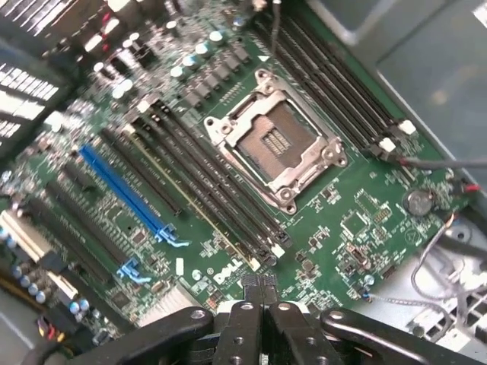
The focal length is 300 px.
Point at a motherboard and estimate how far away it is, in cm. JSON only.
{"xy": [214, 157], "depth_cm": 23.9}
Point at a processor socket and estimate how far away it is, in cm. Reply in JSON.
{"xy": [275, 140], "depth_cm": 24.0}
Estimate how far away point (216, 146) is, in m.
0.240
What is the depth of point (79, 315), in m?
0.237
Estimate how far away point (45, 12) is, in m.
0.193
